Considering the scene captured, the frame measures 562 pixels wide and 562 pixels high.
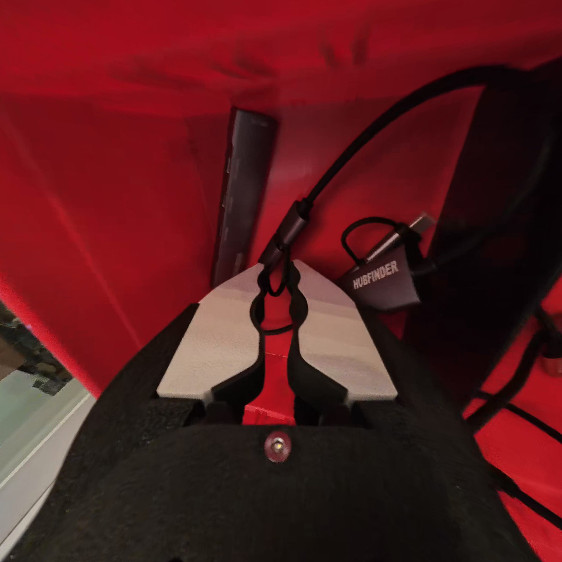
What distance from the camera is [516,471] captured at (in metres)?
0.140

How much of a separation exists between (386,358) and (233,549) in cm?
5.7

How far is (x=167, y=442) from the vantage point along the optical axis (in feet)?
0.162

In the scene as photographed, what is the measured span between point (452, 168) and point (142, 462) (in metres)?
0.144

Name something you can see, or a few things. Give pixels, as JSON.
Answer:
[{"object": "usb-c cable plug", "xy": [289, 234]}]

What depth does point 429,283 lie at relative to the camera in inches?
4.32

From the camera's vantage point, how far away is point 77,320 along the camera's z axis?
0.091 metres

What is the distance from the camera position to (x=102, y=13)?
3.6cm

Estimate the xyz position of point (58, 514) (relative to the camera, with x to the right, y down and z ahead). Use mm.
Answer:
(-40, 42, 43)

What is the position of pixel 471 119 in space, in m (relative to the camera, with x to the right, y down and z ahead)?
(0.074, -0.063, 0.092)

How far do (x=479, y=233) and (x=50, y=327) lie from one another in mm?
145

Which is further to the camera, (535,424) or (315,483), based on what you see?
(535,424)

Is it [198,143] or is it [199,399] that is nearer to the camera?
[199,399]

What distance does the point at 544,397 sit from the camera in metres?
0.161

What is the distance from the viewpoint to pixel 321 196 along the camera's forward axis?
0.127 metres

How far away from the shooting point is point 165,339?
78 millimetres

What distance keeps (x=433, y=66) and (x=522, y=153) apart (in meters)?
0.038

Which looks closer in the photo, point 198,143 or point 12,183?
point 12,183
